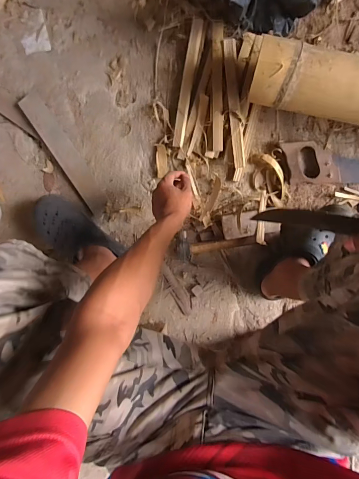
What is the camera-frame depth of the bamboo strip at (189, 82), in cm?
71.0
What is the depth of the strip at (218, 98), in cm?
69.4
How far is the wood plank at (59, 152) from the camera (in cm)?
76.9
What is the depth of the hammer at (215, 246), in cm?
77.1
